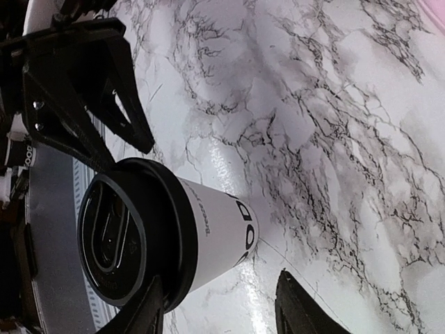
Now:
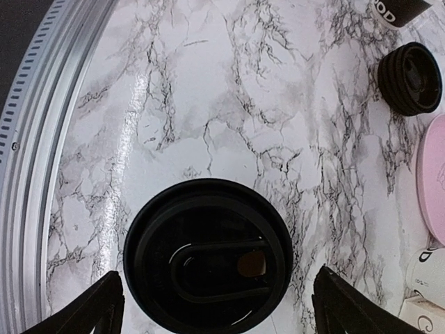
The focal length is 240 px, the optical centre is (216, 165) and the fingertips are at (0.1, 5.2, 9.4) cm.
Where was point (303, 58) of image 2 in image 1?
[236, 30]
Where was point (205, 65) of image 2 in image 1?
[167, 103]
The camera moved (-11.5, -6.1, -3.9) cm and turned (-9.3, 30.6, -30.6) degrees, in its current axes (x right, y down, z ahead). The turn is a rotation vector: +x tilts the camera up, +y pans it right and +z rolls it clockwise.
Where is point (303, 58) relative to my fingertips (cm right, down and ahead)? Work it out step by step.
Same point in image 1: (236, 30)
Lens distortion: significant, but it mostly cancels in the depth
Without the rotation = (236, 30) rotated by (9.3, -30.6, 30.6) degrees = (193, -31)
Disparity in x = 193 - 303 = -110 px
Pixels from centre = 193 - 216 = -23 px
Depth = (focal length × move right - pixels from centre × move ahead) / disparity = (240 × (-11.5) - (-23) × (-3.9)) / (-110) = (-2760 - 89.7) / (-110) = -2849.7 / (-110) = 25.9 cm
Right of the camera ≈ 10.5 cm
Down from the camera ≈ -13.0 cm
Offset = (right, down, depth) - fingertips = (10.5, -13.0, 25.9) - (0.1, 5.2, 9.4) = (10.4, -18.2, 16.5) cm
Between the fingers? no
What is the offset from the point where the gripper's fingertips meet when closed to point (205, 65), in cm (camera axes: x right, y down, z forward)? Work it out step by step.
Same point in image 1: (167, 103)
Lens distortion: small
Without the rotation = (167, 103) rotated by (9.3, -30.6, 30.6) degrees = (69, -27)
Disparity in x = 69 - 205 = -136 px
Pixels from centre = 69 - 216 = -147 px
Depth = (focal length × move right - pixels from centre × move ahead) / disparity = (240 × (-11.5) - (-147) × (-3.9)) / (-136) = (-2760 - 573.3) / (-136) = -3333.3 / (-136) = 24.5 cm
Right of the camera ≈ -1.2 cm
Down from the camera ≈ -10.9 cm
Offset = (right, down, depth) - fingertips = (-1.2, -10.9, 24.5) - (0.1, 5.2, 9.4) = (-1.3, -16.1, 15.1) cm
Between the fingers? no
